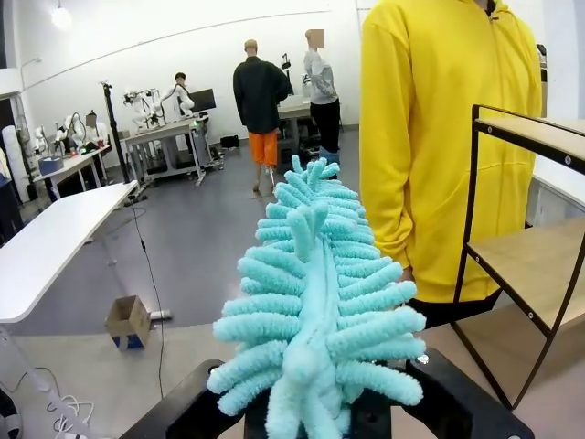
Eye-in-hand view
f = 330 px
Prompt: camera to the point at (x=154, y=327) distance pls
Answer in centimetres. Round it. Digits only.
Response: 194

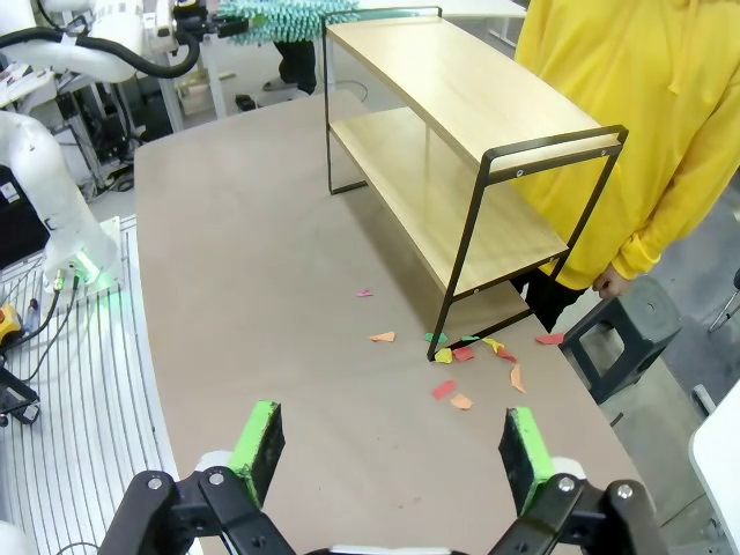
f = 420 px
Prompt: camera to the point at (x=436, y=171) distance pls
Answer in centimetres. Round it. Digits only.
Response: 57

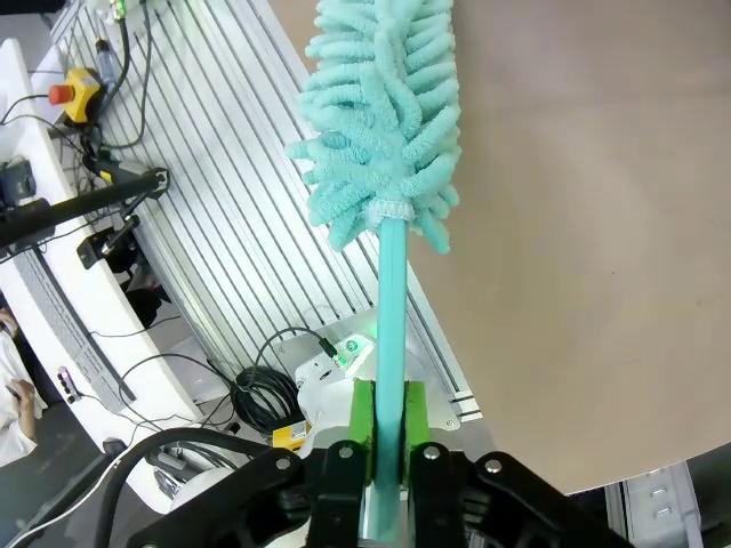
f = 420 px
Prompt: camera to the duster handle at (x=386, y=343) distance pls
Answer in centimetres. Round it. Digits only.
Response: 14

